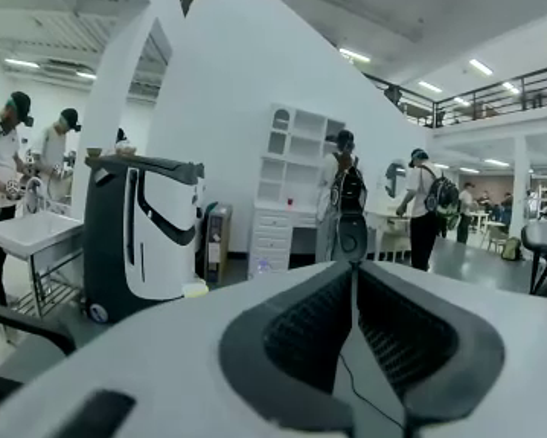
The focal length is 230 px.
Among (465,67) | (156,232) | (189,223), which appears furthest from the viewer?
(465,67)

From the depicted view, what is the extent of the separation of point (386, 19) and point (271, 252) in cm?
679.4

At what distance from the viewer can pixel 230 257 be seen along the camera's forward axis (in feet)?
9.57

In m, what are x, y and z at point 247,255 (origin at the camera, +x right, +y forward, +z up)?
(-0.287, 2.712, -0.403)

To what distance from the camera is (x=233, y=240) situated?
9.424 ft

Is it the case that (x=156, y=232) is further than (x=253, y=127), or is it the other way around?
(x=253, y=127)

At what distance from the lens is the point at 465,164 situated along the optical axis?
5.31 meters

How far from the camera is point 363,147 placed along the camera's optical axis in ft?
9.26

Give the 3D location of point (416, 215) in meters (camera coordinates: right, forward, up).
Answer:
(1.736, 2.517, -0.046)

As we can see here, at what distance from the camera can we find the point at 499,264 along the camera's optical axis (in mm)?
2654

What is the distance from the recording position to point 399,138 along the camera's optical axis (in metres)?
2.91

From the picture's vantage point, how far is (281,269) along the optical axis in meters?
2.47

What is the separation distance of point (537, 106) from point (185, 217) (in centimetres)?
641.2

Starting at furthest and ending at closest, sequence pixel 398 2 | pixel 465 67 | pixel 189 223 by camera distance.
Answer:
pixel 465 67 → pixel 398 2 → pixel 189 223

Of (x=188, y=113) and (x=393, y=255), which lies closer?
(x=188, y=113)

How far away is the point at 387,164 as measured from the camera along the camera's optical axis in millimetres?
2999

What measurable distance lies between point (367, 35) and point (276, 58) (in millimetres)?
5294

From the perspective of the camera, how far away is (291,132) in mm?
2525

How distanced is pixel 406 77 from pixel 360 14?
9.761 ft

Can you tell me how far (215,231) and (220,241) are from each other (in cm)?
10.6

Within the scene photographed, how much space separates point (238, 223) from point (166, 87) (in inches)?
69.71

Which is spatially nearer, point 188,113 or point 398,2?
point 188,113

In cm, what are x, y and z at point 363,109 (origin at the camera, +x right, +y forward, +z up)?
(118.4, 272.2, 148.6)
